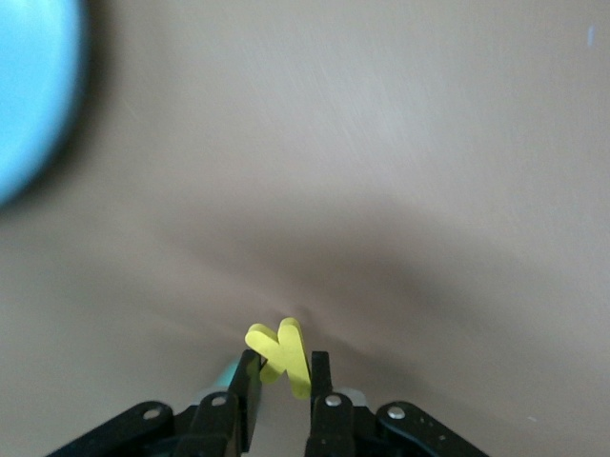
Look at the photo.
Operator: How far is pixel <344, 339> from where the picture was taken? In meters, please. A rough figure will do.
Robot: 0.19m
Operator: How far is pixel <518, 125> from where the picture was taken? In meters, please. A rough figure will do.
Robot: 0.16m
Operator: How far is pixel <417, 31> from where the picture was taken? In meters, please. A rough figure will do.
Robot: 0.16m
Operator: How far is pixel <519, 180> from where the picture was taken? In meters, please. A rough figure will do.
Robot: 0.17m
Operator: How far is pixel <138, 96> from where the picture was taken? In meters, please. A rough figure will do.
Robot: 0.18m
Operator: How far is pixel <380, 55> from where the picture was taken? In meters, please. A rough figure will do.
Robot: 0.17m
